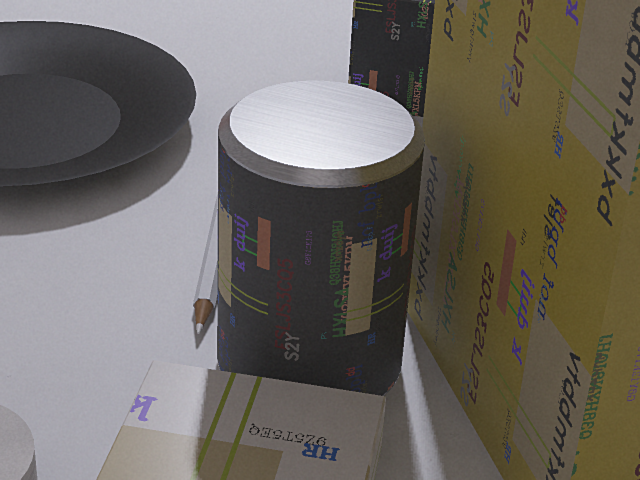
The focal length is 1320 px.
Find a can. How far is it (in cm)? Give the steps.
Pixel: (316, 234)
Opposite edges: (296, 382), (327, 81)
Span in pixels = √((327 − 296)² + (382 − 81)²) = 303 px
Physical span ≈ 11.3 cm
Depth = focal length × physical span ÷ span in pixels = 1320 × 11.3 ÷ 303 = 49.2 cm
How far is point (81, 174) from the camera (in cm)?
61.2
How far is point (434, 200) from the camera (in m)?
0.515
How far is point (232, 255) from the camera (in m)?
0.477
